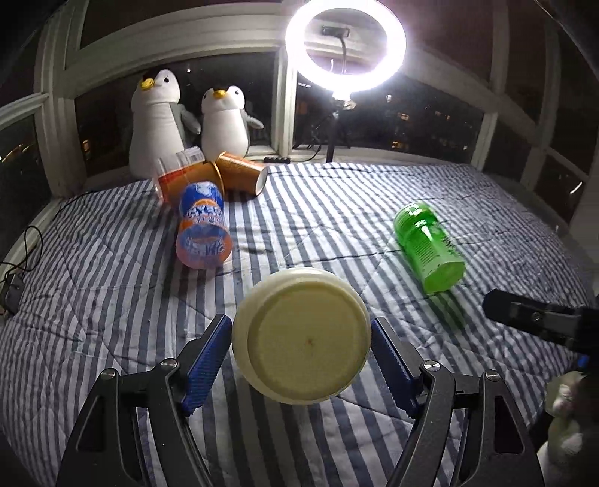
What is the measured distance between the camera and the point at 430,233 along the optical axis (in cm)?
25.4

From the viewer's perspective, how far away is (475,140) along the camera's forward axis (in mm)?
730

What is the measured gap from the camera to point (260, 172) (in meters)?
0.367

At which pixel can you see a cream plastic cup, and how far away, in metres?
(301,339), 0.103 metres

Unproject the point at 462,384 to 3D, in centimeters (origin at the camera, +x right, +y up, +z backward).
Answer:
(6.2, -5.0, -6.2)

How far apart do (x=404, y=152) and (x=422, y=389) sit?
85.5 cm

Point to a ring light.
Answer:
[344, 45]

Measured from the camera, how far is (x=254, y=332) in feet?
0.321

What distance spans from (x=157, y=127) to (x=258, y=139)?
305 millimetres

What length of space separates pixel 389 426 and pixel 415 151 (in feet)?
2.881

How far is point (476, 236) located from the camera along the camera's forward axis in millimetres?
356

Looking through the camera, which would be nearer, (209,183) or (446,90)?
(209,183)

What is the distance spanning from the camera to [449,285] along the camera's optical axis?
245 mm

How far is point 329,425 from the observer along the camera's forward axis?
5.58 inches

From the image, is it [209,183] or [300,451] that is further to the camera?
[209,183]

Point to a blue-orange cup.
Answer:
(204, 230)

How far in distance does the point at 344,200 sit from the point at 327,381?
1.160 ft

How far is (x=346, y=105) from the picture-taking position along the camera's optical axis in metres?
0.497

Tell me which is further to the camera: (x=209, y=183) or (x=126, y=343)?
(x=209, y=183)

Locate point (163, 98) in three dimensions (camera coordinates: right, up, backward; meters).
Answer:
(-0.304, 0.348, -0.356)
